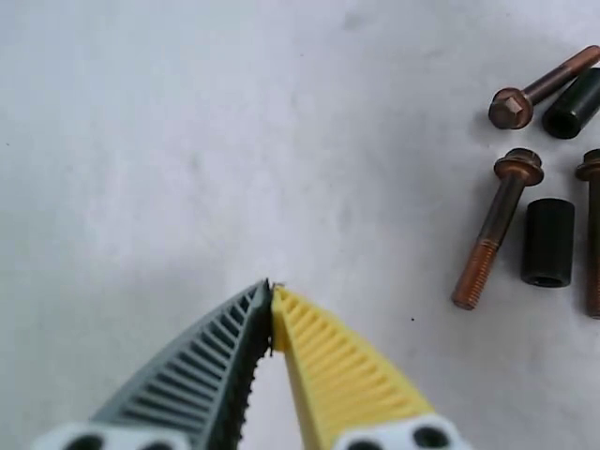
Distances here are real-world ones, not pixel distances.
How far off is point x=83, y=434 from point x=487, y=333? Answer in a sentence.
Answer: The real-world distance between point x=487, y=333 and point x=83, y=434 is approximately 6.0 inches.
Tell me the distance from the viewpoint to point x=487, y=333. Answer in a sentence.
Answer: The range from the camera to point x=487, y=333 is 6.8 inches.
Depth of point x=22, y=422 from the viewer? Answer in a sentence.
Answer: Point x=22, y=422 has a depth from the camera of 6.4 inches.
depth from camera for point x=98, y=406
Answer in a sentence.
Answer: The camera sees point x=98, y=406 at a depth of 6.4 inches.
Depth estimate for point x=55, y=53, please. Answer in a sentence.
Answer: The z-distance from the camera to point x=55, y=53 is 8.9 inches.
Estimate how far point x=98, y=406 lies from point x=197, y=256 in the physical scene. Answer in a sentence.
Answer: The direct distance between point x=197, y=256 and point x=98, y=406 works out to 2.7 inches.
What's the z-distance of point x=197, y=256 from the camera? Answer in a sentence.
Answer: Looking through the camera, point x=197, y=256 is about 7.3 inches away.
